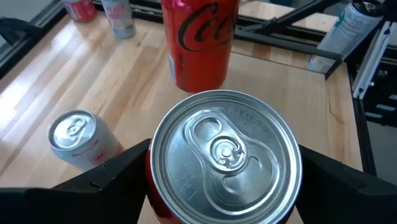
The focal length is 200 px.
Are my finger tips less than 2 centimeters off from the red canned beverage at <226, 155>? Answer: nope
